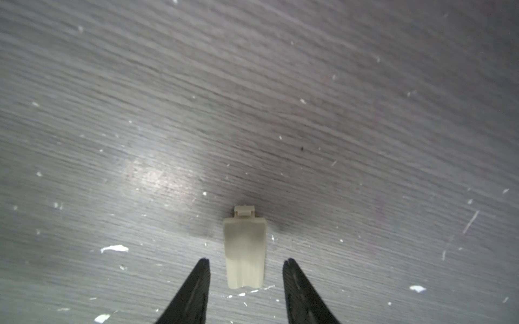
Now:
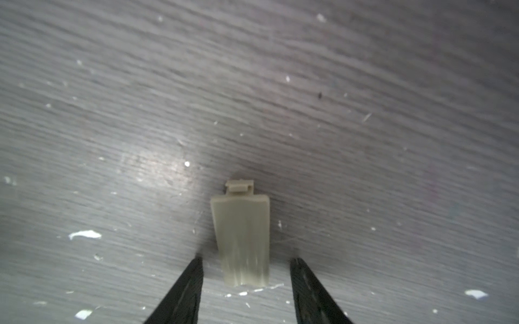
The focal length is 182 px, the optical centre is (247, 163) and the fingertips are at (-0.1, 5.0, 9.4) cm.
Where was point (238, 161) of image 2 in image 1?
[243, 192]
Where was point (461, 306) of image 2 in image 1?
[408, 299]
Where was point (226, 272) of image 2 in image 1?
[230, 276]
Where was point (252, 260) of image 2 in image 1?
[251, 267]
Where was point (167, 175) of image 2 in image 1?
[188, 202]
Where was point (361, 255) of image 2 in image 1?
[333, 260]
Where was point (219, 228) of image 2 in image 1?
[227, 243]
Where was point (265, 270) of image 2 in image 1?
[261, 274]
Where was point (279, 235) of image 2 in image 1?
[272, 246]
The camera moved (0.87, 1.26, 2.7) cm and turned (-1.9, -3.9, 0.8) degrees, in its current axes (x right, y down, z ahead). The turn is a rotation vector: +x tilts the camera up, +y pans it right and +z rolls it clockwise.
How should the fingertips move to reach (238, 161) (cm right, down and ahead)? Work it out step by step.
Match in image 1: (243, 192)
Lens distortion: small, but non-square pixels can throw off triangulation
Depth by eye ≈ 7.6 cm
Right of the camera = (x - centre x) * depth / focal length = (238 - 247) * 7.6 / 182 = -0.4 cm
Down from the camera = (y - centre y) * depth / focal length = (161 - 163) * 7.6 / 182 = -0.1 cm
Offset = (right, down, depth) - fingertips = (-0.4, -0.1, 7.6) - (-0.1, 5.0, 9.4) = (-0.3, -5.1, -1.8) cm
Would closing now pinch that exact spot? no
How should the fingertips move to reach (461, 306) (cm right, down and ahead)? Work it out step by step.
Match in image 1: (408, 299)
Lens distortion: small
Corrected for the turn = (408, 299) rotated by (1.9, 3.9, -0.8) degrees = (429, 296)
Shift in x = 429 - 461 = -32 px
Pixels from centre = 429 - 247 = 182 px
Depth = (focal length * move right - pixels from centre * move ahead) / shift = (182 * 0.87 - 182 * 2.7) / (-32) = (158.34 - 491.4) / (-32) = -333.06 / (-32) = 10.4 cm
Right of the camera ≈ 12.3 cm
Down from the camera ≈ 7.6 cm
Offset = (right, down, depth) - fingertips = (12.3, 7.6, 10.4) - (-0.1, 5.0, 9.4) = (12.4, 2.6, 1.0) cm
Would closing now pinch that exact spot? no
